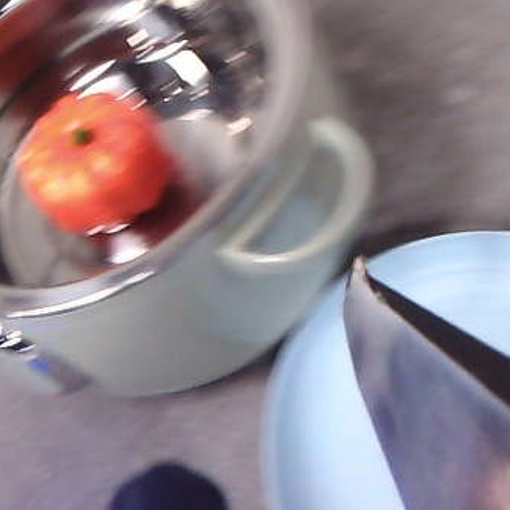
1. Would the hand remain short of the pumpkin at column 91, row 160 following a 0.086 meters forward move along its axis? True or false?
true
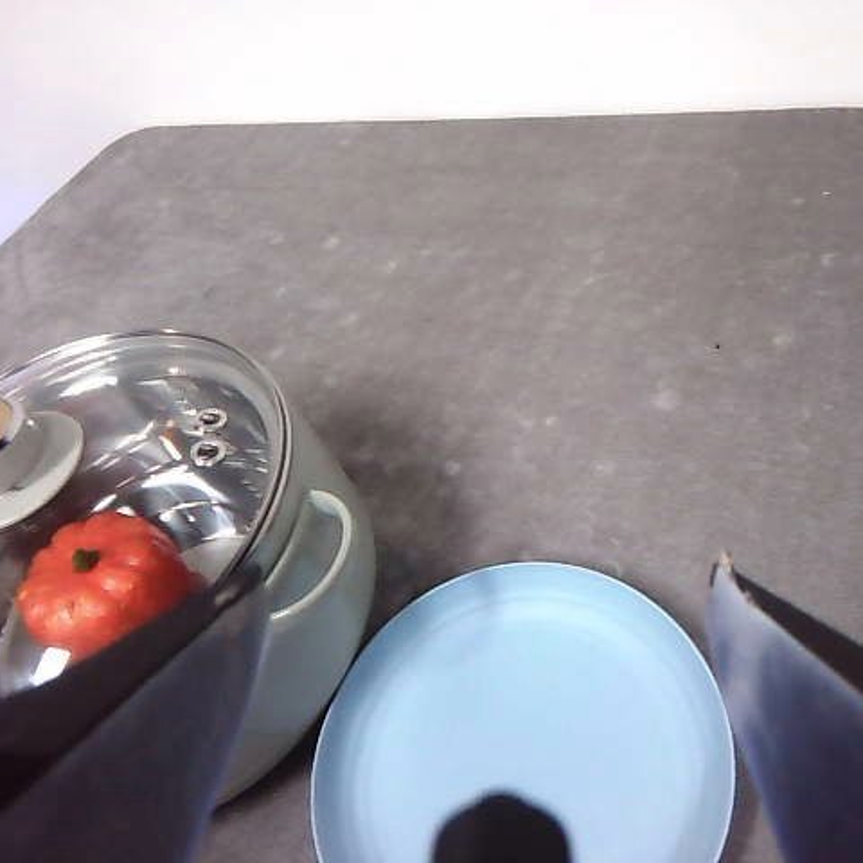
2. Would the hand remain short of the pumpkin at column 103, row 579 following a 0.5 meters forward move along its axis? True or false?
false
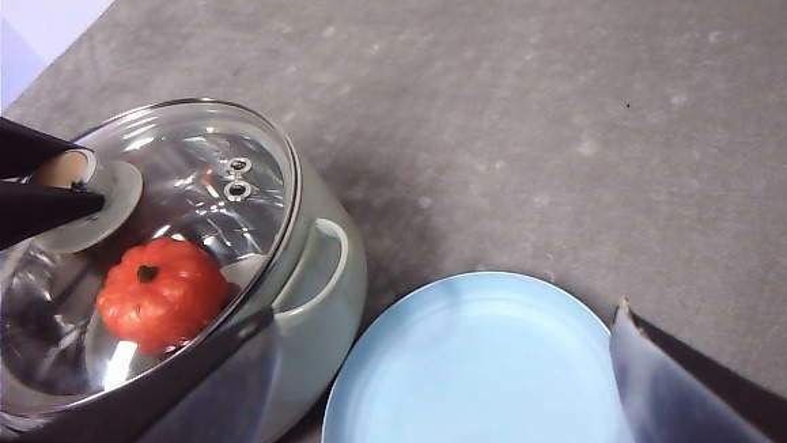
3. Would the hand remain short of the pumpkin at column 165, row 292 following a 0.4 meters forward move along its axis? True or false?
false
